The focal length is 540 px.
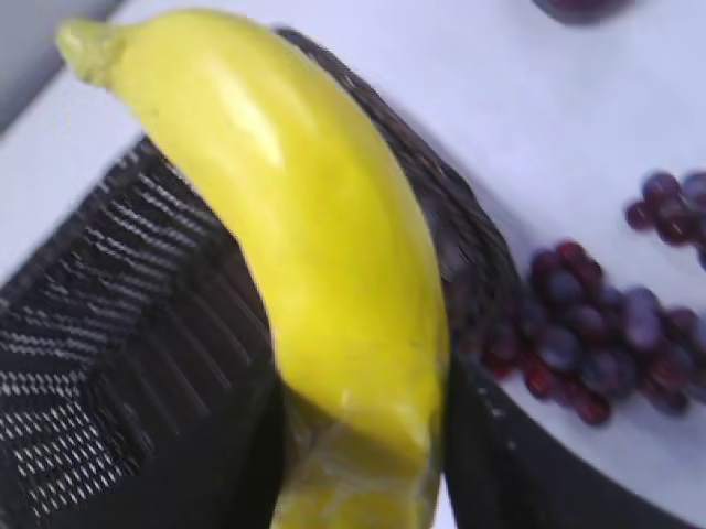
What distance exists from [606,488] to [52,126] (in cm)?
52.5

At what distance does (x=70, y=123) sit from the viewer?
473 millimetres

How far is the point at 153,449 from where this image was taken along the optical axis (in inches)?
15.07

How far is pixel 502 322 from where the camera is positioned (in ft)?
1.019

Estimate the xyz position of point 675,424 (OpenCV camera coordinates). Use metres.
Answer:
(0.177, 0.098, 0.303)

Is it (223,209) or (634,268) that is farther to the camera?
(634,268)

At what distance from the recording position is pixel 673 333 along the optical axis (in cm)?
28.9

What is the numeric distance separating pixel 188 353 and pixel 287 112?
33.8 cm

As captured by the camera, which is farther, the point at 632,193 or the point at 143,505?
the point at 632,193

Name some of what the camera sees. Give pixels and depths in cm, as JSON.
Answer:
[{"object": "banana", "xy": [320, 254], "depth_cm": 8.7}]

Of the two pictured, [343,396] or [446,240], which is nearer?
[343,396]

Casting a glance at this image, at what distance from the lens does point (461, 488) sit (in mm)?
101

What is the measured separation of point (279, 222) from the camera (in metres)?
0.087

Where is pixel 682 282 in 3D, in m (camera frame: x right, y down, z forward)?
(0.187, 0.019, 0.314)

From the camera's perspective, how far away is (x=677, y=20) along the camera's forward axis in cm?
34.3

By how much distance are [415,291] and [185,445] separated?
0.043 meters

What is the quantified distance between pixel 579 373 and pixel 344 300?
0.258m

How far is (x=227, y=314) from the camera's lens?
15.26 inches
